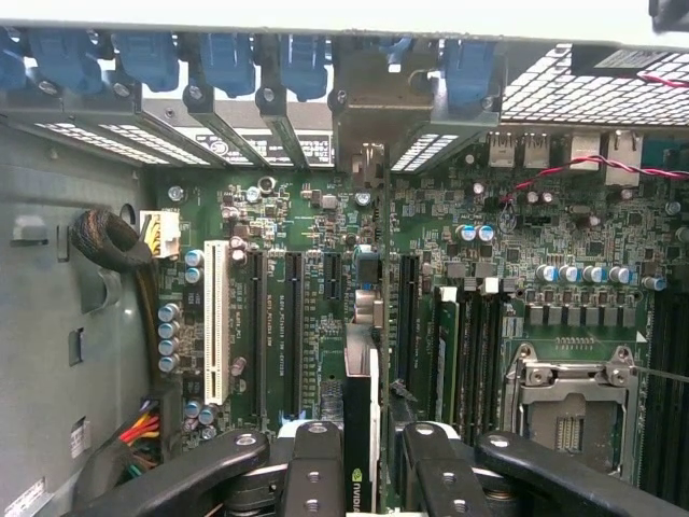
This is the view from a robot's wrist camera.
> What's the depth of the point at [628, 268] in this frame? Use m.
0.228 m
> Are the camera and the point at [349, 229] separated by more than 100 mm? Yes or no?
Yes
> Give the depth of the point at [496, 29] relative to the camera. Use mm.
77 mm
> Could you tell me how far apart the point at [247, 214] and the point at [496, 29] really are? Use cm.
17.1 cm
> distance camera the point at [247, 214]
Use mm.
228 mm
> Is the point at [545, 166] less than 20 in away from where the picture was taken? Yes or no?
Yes
